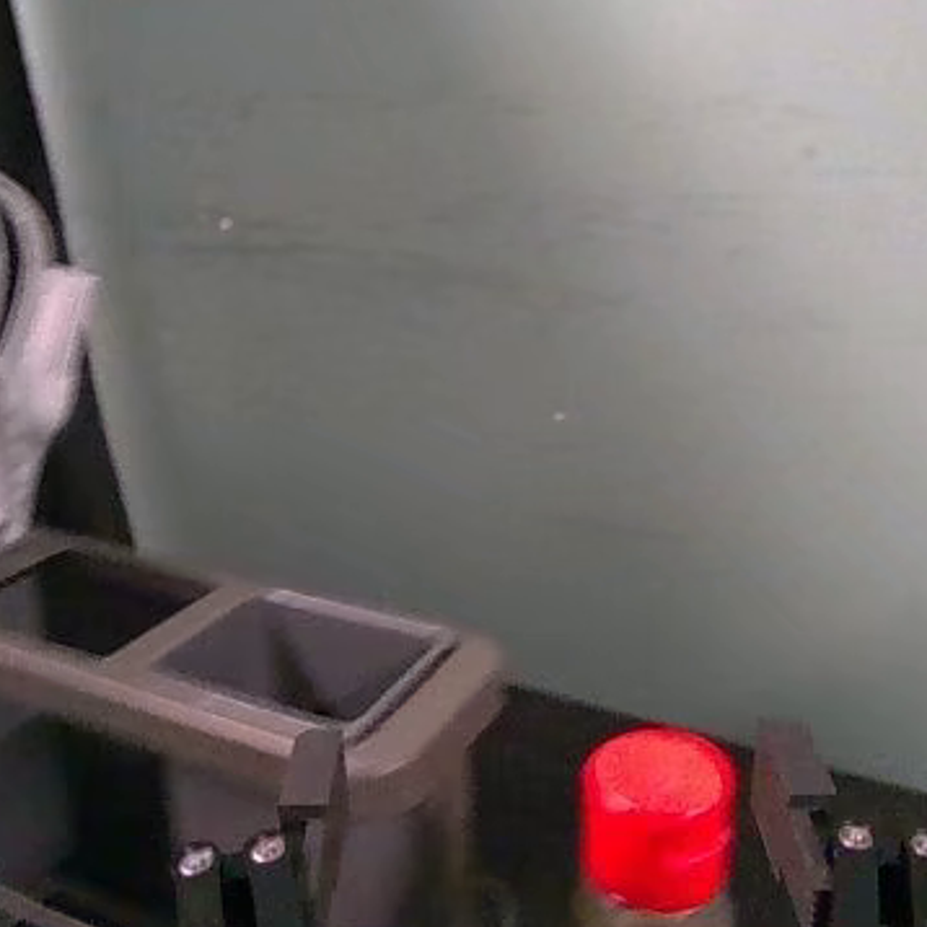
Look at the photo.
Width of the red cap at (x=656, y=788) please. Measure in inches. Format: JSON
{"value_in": 1.2}

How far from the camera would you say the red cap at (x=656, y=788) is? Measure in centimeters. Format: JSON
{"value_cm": 20.9}

